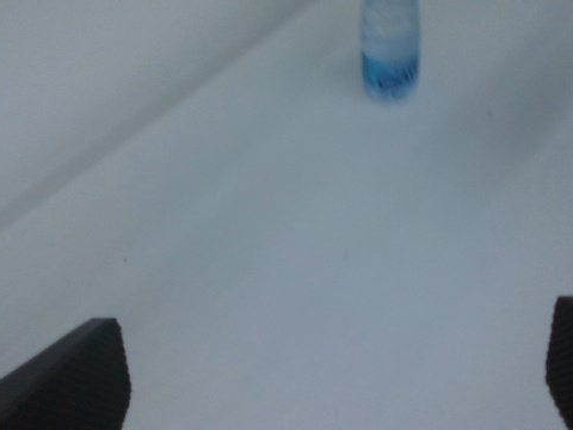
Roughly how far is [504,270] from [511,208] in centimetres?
6.8

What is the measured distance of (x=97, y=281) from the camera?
532 millimetres

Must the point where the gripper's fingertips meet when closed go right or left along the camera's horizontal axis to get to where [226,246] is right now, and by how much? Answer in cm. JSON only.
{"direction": "left", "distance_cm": 6.9}

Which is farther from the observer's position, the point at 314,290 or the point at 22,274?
the point at 22,274

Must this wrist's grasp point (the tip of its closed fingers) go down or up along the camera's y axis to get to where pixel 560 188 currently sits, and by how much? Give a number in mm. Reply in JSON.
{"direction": "up", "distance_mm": 57}

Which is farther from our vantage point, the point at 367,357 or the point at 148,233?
the point at 148,233

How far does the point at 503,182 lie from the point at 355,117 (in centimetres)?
17.4

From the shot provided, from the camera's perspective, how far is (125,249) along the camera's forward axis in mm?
548

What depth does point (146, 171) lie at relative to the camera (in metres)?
0.603

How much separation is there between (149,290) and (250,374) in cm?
13.0

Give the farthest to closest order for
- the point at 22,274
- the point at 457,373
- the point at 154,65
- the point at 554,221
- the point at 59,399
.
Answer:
the point at 154,65
the point at 22,274
the point at 554,221
the point at 457,373
the point at 59,399

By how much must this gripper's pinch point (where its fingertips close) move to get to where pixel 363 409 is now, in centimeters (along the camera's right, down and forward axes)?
(5.1, 12.3, 30.8)

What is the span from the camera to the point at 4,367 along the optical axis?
0.499m

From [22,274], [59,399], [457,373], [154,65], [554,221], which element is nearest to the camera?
[59,399]

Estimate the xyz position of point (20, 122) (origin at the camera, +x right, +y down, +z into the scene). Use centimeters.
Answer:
(-28.9, -10.1, 60.8)

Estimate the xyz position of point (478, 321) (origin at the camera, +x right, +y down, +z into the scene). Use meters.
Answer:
(0.161, 0.090, 0.448)

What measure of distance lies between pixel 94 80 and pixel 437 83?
1.291 ft

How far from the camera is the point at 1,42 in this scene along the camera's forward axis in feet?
1.794

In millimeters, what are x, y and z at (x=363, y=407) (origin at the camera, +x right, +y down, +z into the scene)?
(61, 153, 428)

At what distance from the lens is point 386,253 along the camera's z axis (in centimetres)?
49.8

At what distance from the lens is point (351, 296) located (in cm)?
48.0

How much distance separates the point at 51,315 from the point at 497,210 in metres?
0.430

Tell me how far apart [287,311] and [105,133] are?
362 millimetres

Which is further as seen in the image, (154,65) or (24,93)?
(154,65)

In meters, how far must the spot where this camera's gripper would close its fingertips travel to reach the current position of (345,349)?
0.349

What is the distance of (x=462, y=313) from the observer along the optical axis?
1.489 ft

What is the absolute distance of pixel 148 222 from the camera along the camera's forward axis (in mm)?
563
